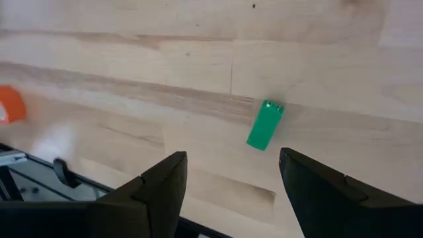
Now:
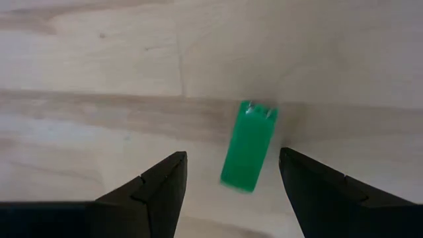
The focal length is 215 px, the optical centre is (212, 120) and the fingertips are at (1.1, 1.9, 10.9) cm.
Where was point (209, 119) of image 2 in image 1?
[243, 109]
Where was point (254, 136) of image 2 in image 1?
[269, 119]
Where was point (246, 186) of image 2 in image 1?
[261, 146]
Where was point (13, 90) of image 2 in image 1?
[120, 79]
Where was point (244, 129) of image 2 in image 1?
[263, 116]
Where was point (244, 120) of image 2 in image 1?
[264, 111]
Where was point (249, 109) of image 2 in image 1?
[268, 105]
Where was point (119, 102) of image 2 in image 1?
[188, 93]
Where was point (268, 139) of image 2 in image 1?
[276, 123]
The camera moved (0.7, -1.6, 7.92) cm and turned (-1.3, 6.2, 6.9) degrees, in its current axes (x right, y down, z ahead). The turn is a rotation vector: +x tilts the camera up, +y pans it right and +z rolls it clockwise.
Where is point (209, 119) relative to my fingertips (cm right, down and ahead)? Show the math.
Match in image 1: (243, 109)
Lens distortion: small
With the camera's turn undone = (243, 109) rotated by (1.3, -6.2, -6.9) degrees = (218, 102)
Shift in y = 102 − 119 = -17 px
Pixels from centre = 102 − 120 = -18 px
Depth = (focal length × move down − pixels from centre × move ahead) ÷ shift = (215 × (-1.6) − (-18) × 7.92) ÷ (-17) = (-344 − (-142.56)) ÷ (-17) = -201.44 ÷ (-17) = 11.8 cm
Right of the camera = (x − centre x) × depth ÷ focal length = (209 − 212) × 11.8 ÷ 215 = -0.2 cm
Down from the camera = (y − centre y) × depth ÷ focal length = (119 − 120) × 11.8 ÷ 215 = -0.1 cm
Offset = (right, down, depth) − fingertips = (-0.2, -0.1, 11.8) − (1.1, 1.9, 10.9) = (-1.3, -2.0, 0.9) cm
Would the fingertips close on that exact spot? maybe
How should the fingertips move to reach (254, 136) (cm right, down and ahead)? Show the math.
Match in image 1: (269, 119)
Lens distortion: small
With the camera's turn undone = (269, 119) rotated by (1.3, -6.2, -6.9) degrees = (244, 109)
Shift in y = 109 − 136 = -27 px
Pixels from centre = 109 − 120 = -11 px
Depth = (focal length × move down − pixels from centre × move ahead) ÷ shift = (215 × (-1.6) − (-11) × 7.92) ÷ (-27) = (-344 − (-87.12)) ÷ (-27) = -256.88 ÷ (-27) = 9.5 cm
Right of the camera = (x − centre x) × depth ÷ focal length = (254 − 212) × 9.5 ÷ 215 = 1.9 cm
Down from the camera = (y − centre y) × depth ÷ focal length = (136 − 120) × 9.5 ÷ 215 = 0.7 cm
Offset = (right, down, depth) − fingertips = (1.9, 0.7, 9.5) − (1.1, 1.9, 10.9) = (0.8, -1.2, -1.4) cm
Would the fingertips close on that exact spot? maybe
